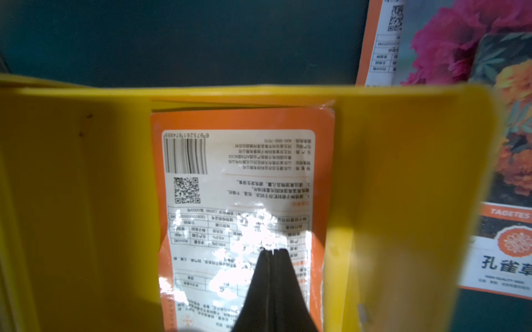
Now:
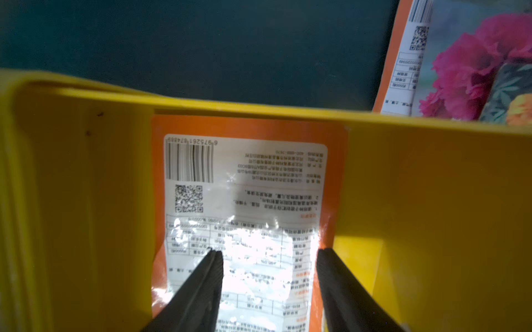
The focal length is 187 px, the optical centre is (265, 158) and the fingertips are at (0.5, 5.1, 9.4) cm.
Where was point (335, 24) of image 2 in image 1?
[310, 12]
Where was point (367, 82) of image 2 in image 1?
[347, 69]
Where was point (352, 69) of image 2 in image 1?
[330, 56]
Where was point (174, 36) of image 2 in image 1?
[162, 40]
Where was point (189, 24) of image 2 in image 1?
[174, 28]
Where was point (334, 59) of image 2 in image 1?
[312, 48]
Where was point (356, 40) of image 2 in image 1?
[332, 26]
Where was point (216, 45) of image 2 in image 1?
[201, 45]
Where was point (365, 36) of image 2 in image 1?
[342, 22]
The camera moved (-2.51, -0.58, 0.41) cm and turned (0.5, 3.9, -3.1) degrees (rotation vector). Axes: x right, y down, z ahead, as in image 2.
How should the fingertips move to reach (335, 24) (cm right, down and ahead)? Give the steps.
In image 1: (310, 12)
Lens distortion: small
Without the rotation = (310, 12) rotated by (-0.5, -3.9, 3.1) degrees = (304, 19)
Shift in x = 304 - 335 = -31 px
Pixels from centre = 304 - 265 = 39 px
Depth = (focal length * move right - pixels from centre * move ahead) / shift = (187 * (-2.51) - 39 * 0.41) / (-31) = (-469.37 - 15.99) / (-31) = -485.36 / (-31) = 15.7 cm
Right of the camera ≈ 5.8 cm
Down from the camera ≈ -10.6 cm
Offset = (right, down, depth) - fingertips = (5.8, -10.6, 15.7) - (0.5, 5.1, 9.4) = (5.3, -15.7, 6.3) cm
Between the fingers? no
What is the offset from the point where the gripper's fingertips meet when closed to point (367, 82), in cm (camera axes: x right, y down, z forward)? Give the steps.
In image 1: (347, 69)
Lens distortion: small
Without the rotation = (347, 69) rotated by (-0.5, -3.9, 3.1) degrees = (336, 77)
Shift in x = 336 - 367 = -31 px
Pixels from centre = 336 - 265 = 71 px
Depth = (focal length * move right - pixels from centre * move ahead) / shift = (187 * (-2.51) - 71 * 0.41) / (-31) = (-469.37 - 29.11) / (-31) = -498.48 / (-31) = 16.1 cm
Right of the camera ≈ 8.8 cm
Down from the camera ≈ -6.1 cm
Offset = (right, down, depth) - fingertips = (8.8, -6.1, 16.1) - (0.5, 5.1, 9.4) = (8.3, -11.2, 6.7) cm
Between the fingers? no
